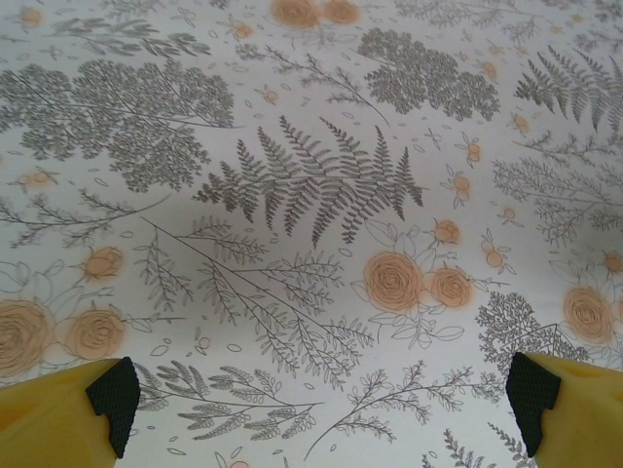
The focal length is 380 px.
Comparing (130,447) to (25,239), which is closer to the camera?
(130,447)

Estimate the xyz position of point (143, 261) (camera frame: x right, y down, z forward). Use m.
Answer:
(-0.100, 0.016, 0.221)

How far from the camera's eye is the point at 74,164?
234 millimetres

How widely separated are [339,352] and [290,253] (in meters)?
0.067

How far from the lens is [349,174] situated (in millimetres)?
270

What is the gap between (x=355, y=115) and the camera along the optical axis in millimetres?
290

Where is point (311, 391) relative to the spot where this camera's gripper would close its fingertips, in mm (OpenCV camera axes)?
(-3, 54, 119)

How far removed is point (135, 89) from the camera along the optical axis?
261mm

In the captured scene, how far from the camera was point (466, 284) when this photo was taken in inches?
10.11

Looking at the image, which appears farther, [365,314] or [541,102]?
[541,102]

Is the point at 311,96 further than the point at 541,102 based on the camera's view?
No

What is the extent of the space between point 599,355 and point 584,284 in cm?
5.0

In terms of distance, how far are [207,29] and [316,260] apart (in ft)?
0.662

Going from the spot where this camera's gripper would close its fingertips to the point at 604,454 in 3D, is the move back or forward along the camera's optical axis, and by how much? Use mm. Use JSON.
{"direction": "back", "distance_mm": 29}

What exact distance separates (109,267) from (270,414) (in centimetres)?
12.2

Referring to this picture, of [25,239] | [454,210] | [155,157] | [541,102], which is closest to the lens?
[25,239]

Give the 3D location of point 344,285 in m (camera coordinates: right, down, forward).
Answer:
(0.018, 0.032, 0.239)

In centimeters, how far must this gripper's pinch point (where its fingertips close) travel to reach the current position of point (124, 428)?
4.9

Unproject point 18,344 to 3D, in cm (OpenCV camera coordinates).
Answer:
(-15.2, 5.7, 19.3)

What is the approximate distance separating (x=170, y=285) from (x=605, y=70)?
448 mm

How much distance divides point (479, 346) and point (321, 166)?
0.159m

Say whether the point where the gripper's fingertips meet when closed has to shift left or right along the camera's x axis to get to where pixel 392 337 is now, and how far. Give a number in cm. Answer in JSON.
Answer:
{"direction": "right", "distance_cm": 4.6}

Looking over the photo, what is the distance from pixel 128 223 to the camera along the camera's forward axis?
0.744 feet

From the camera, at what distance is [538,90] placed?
1.128ft

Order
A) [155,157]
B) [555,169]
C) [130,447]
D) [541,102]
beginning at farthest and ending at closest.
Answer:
[541,102] > [555,169] > [155,157] > [130,447]

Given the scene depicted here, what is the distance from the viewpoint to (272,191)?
253 mm

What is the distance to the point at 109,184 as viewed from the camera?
23.3 cm
